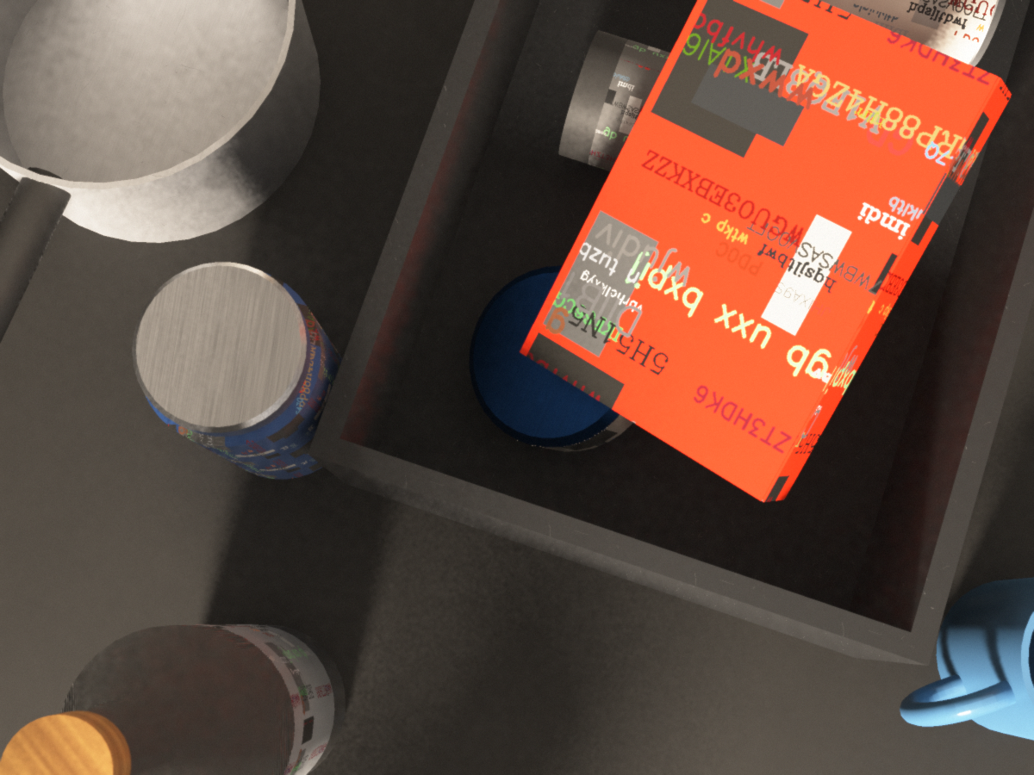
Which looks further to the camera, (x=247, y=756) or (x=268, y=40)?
(x=268, y=40)

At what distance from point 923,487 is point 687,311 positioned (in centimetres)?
13.2

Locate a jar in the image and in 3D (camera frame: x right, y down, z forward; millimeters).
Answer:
[237,366], at (-107, -8, 530)

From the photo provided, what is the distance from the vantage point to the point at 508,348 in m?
0.644

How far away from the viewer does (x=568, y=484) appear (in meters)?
0.672

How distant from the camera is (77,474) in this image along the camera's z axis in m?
0.677

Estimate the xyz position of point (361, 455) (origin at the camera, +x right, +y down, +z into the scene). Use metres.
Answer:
(-0.063, 0.027, 0.557)

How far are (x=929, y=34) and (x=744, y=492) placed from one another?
0.239m

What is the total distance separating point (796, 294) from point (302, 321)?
19.6cm

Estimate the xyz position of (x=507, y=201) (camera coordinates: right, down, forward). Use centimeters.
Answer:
(-0.5, -9.4, 69.6)

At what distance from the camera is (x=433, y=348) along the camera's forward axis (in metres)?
0.684

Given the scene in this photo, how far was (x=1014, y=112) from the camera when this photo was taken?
665 mm

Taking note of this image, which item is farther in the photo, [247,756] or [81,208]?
[81,208]

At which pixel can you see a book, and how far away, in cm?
(762, 229), 56.1 cm

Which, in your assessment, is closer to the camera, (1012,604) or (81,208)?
(1012,604)

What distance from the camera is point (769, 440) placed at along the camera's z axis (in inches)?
21.90

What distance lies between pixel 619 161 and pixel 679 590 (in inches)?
7.44

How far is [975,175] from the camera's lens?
698 mm

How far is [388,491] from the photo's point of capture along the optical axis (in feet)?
2.032
